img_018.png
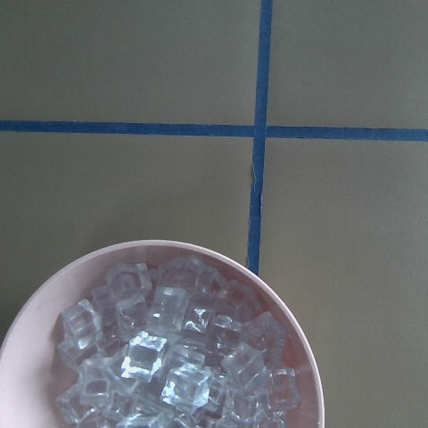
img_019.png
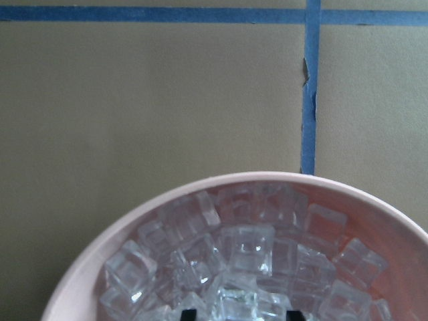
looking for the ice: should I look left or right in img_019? Right.
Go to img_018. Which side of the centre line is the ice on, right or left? Left.
